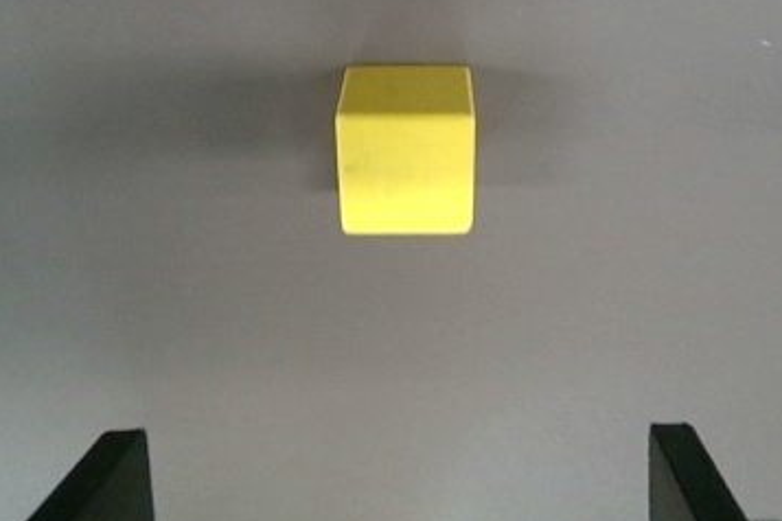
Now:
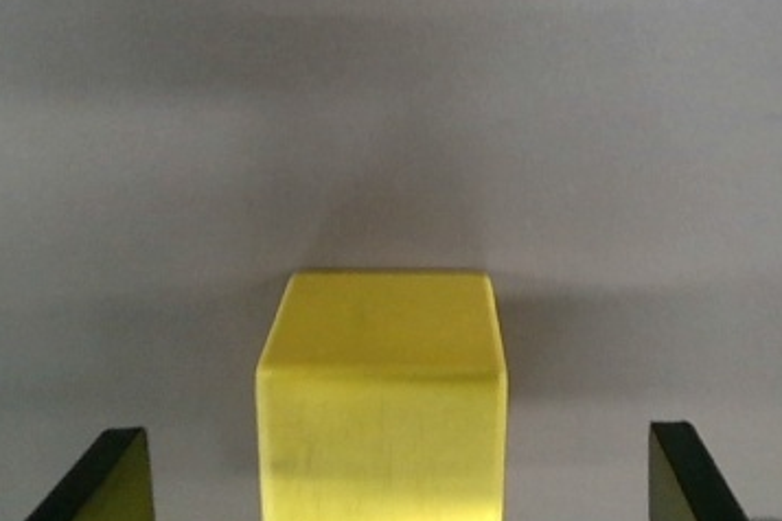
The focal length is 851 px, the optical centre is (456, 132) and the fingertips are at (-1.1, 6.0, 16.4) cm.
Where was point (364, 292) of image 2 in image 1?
[393, 75]
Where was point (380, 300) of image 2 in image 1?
[403, 80]
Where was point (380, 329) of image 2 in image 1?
[404, 95]
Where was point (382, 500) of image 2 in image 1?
[407, 188]
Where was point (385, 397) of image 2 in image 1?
[408, 132]
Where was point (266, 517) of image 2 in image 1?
[341, 197]
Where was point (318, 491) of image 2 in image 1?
[371, 182]
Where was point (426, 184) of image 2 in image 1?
[429, 9]
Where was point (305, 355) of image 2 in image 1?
[361, 108]
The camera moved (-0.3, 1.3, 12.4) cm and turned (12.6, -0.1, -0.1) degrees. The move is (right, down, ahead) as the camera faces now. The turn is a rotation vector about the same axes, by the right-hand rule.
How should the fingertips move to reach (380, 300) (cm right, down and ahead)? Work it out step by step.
In image 1: (403, 80)
Lens distortion: small
With the camera's turn undone = (403, 80) rotated by (-12.6, 0.1, 0.1) degrees = (404, 268)
Disparity in y = 268 - 300 = -32 px
Pixels from centre = 268 - 132 = 136 px
Depth = (focal length * move down - pixels from centre * move ahead) / disparity = (851 * 1.3 - 136 * 12.4) / (-32) = (1106.3 - 1686.4) / (-32) = -580.1 / (-32) = 18.1 cm
Right of the camera = (x - centre x) * depth / focal length = (380 - 456) * 18.1 / 851 = -1.6 cm
Down from the camera = (y - centre y) * depth / focal length = (300 - 132) * 18.1 / 851 = 3.6 cm
Offset = (right, down, depth) - fingertips = (-1.6, 3.6, 18.1) - (-1.1, 6.0, 16.4) = (-0.5, -2.4, 1.7) cm
Between the fingers? no
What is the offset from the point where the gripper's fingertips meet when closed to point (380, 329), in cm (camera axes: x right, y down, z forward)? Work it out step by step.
In image 1: (404, 95)
Lens distortion: small
With the camera's turn undone = (404, 95) rotated by (-12.6, 0.1, 0.1) degrees = (405, 284)
Disparity in y = 284 - 329 = -45 px
Pixels from centre = 284 - 132 = 152 px
Depth = (focal length * move down - pixels from centre * move ahead) / disparity = (851 * 1.3 - 152 * 12.4) / (-45) = (1106.3 - 1884.8) / (-45) = -778.5 / (-45) = 17.3 cm
Right of the camera = (x - centre x) * depth / focal length = (380 - 456) * 17.3 / 851 = -1.5 cm
Down from the camera = (y - centre y) * depth / focal length = (329 - 132) * 17.3 / 851 = 4.0 cm
Offset = (right, down, depth) - fingertips = (-1.5, 4.0, 17.3) - (-1.1, 6.0, 16.4) = (-0.4, -2.0, 0.9) cm
Between the fingers? no
